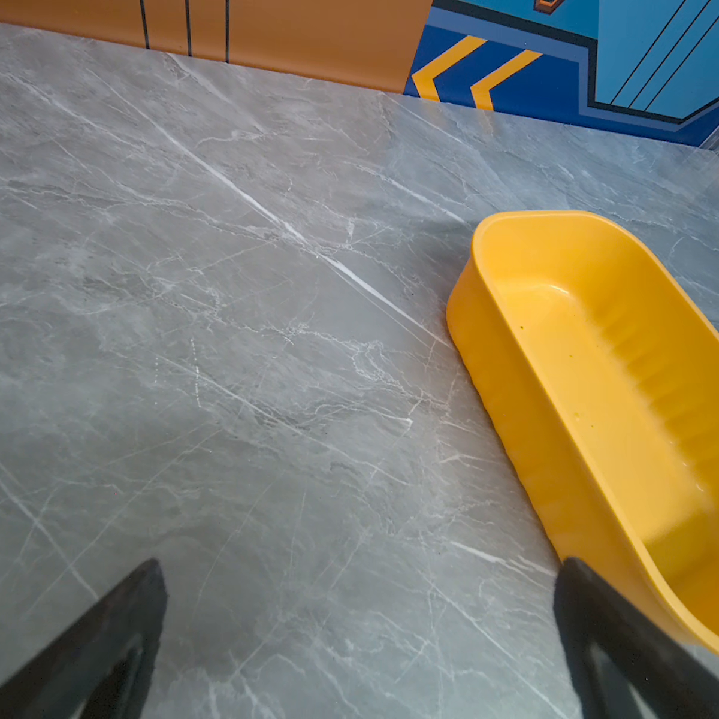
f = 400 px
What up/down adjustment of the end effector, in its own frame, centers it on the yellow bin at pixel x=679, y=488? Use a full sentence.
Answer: The up/down move of the end effector in its own frame that lines it up with the yellow bin at pixel x=679, y=488 is 11.7 cm down.
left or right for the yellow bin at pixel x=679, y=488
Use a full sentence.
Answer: Aligning the TCP with the yellow bin at pixel x=679, y=488 requires a shift to the right.
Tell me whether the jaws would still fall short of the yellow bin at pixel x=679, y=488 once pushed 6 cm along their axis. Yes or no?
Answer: yes
